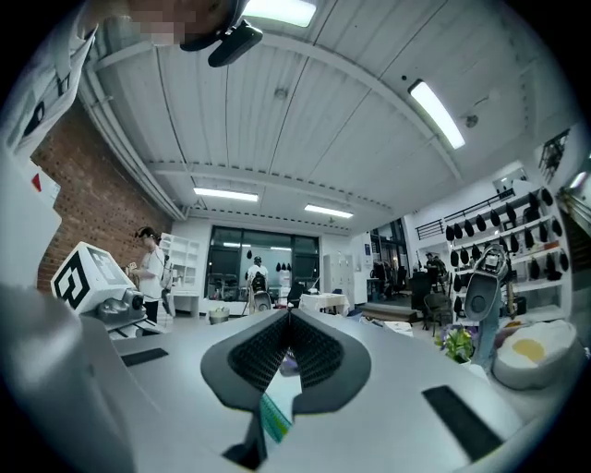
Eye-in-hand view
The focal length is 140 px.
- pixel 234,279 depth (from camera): 149.2 in
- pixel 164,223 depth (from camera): 113.4 in
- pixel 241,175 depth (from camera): 86.9 in
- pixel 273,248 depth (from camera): 170.9 in
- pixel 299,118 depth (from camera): 54.3 in
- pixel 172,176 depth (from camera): 86.3 in
